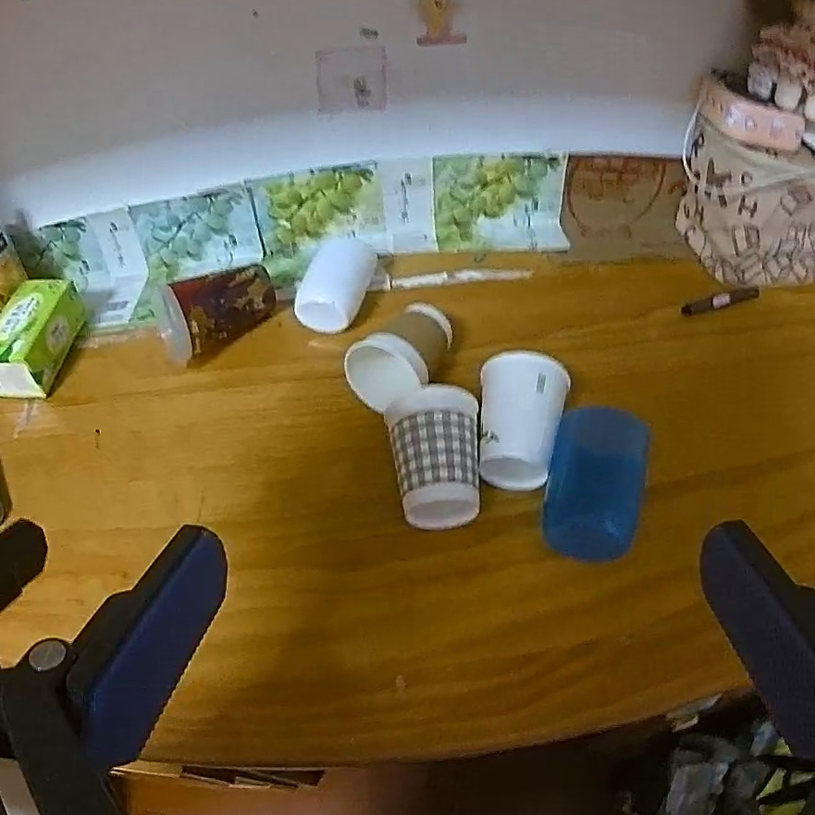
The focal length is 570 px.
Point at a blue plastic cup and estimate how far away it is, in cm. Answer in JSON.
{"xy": [594, 483], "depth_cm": 37.1}
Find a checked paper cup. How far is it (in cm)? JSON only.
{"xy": [435, 462], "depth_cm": 38.0}
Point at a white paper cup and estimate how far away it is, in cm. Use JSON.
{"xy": [518, 418], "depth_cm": 40.6}
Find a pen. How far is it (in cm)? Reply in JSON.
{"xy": [719, 302], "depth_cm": 57.6}
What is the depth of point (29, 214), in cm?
53.4
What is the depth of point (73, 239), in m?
0.574
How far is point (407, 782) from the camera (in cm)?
82.1
